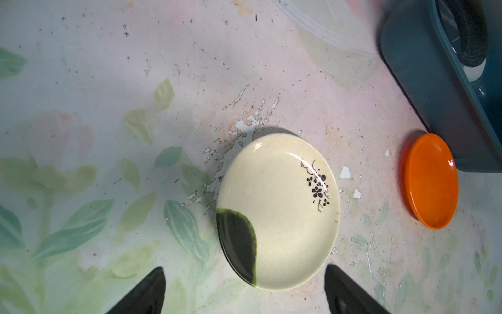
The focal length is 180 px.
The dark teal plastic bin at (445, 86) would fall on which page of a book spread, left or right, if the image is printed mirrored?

left

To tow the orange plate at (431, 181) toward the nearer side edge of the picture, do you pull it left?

no

